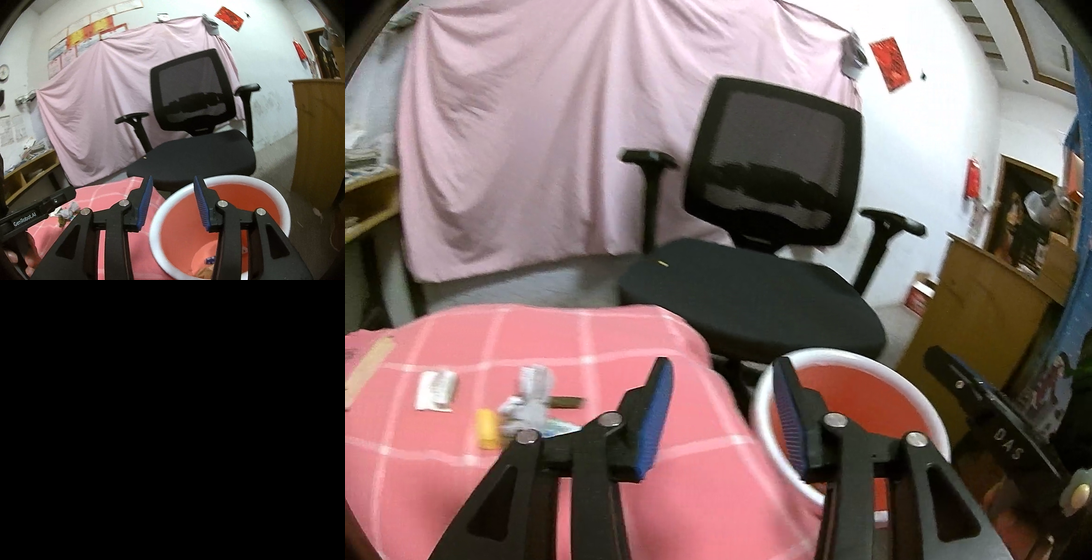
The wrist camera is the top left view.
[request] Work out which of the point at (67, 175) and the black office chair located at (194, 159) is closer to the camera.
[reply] the black office chair located at (194, 159)
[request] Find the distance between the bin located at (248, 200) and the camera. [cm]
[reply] 27.0cm
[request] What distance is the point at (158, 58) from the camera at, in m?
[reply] 0.931m
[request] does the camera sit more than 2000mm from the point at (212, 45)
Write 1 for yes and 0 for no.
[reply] 0
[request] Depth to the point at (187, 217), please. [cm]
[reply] 30.4cm
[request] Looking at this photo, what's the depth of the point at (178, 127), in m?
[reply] 0.805m
